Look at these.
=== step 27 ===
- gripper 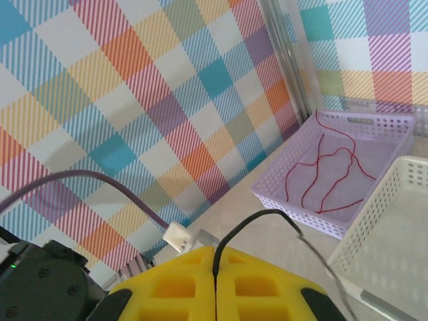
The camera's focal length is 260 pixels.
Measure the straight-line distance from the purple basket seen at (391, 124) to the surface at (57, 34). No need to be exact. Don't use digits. thirty-one inches
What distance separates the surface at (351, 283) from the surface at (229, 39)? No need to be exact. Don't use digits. twenty-five inches
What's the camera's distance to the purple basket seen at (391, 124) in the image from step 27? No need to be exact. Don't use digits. twenty-five inches
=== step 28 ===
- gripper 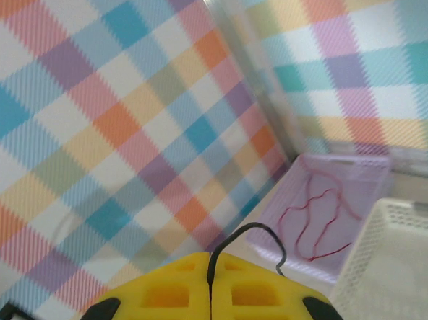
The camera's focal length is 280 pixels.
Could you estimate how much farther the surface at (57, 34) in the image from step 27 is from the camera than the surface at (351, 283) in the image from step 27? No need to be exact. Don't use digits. five inches
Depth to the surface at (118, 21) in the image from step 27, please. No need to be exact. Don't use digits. twenty-three inches
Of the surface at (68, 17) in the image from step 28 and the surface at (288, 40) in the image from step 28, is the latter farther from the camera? yes
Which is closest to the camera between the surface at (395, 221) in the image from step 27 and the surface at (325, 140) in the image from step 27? the surface at (395, 221) in the image from step 27
